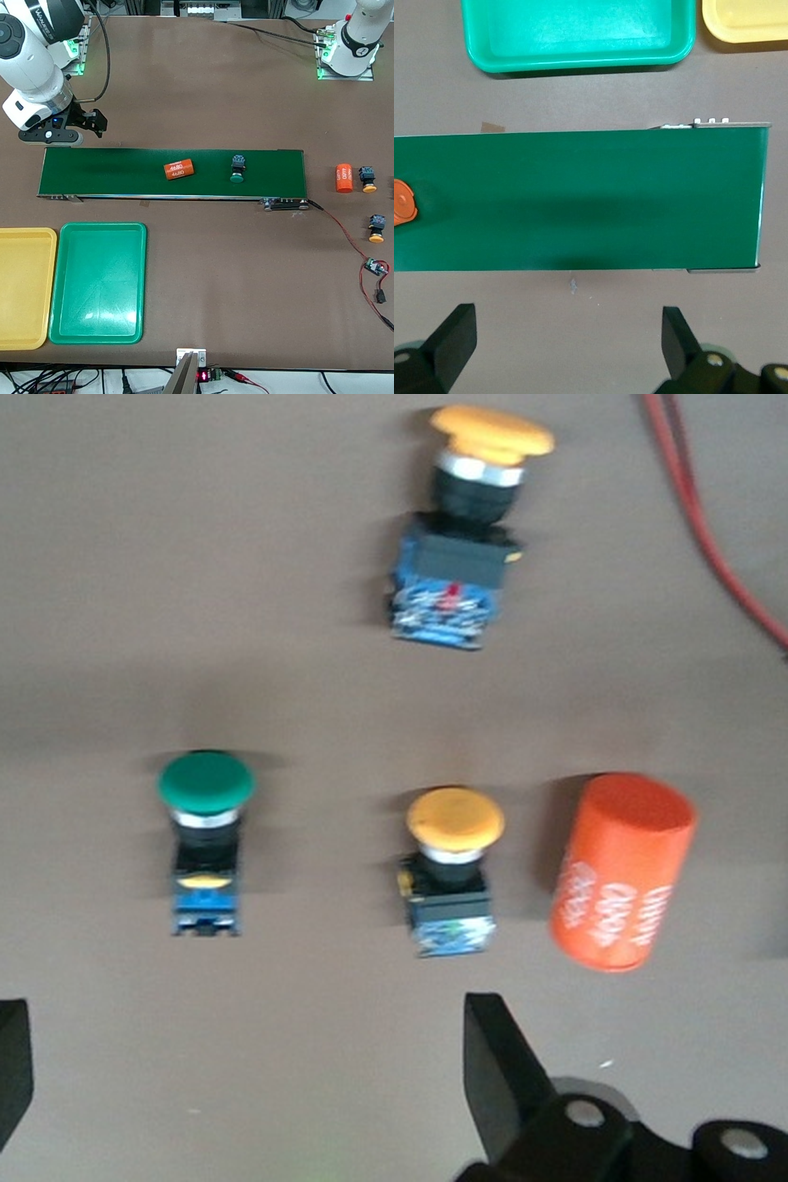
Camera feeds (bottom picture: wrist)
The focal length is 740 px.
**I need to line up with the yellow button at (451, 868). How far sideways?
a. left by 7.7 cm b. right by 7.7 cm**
b

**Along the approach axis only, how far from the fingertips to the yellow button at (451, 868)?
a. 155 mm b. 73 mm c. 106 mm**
a

